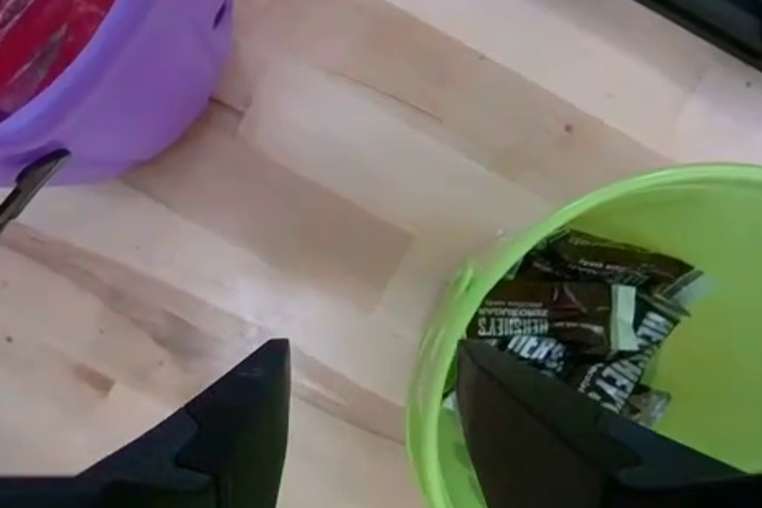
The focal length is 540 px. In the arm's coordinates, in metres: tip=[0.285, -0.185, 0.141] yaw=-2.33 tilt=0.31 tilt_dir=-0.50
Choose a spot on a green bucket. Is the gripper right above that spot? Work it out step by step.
Green bucket: pixel (761, 362)
Going straight down, the gripper lands at: (383, 297)
Error right in the image ≈ 0.141 m
Error up in the image ≈ -0.018 m
Image right, in the arm's axes = (cos(yaw), sin(yaw)) = (cos(-2.33), sin(-2.33)) = (-0.688, -0.725)
Image up, in the arm's axes = (-sin(yaw), cos(yaw)) = (0.725, -0.688)
Move = error right * image right + error up * image up = 0.141 * (-0.688, -0.725) + (-0.018) * (0.725, -0.688) = (-0.110, -0.090) m
Goal = tip + move = (0.285, -0.185) + (-0.110, -0.090) = (0.175, -0.275) m
Distance to move = sqrt((-0.110)^2 + (-0.090)^2) = 0.142 m
Lined up (within 0.02 m)? 0.142 >= 0.02, so no
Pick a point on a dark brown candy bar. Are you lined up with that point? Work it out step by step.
Dark brown candy bar: pixel (571, 312)
Going straight down, the gripper lands at: (383, 297)
Error right in the image ≈ 0.081 m
Error up in the image ≈ -0.004 m
Image right, in the arm's axes = (cos(yaw), sin(yaw)) = (cos(-2.33), sin(-2.33)) = (-0.688, -0.725)
Image up, in the arm's axes = (-sin(yaw), cos(yaw)) = (0.725, -0.688)
Move = error right * image right + error up * image up = 0.081 * (-0.688, -0.725) + (-0.004) * (0.725, -0.688) = (-0.059, -0.056) m
Goal = tip + move = (0.285, -0.185) + (-0.059, -0.056) = (0.226, -0.241) m
Distance to move = sqrt((-0.059)^2 + (-0.056)^2) = 0.081 m
Lined up (within 0.02 m)? 0.081 >= 0.02, so no
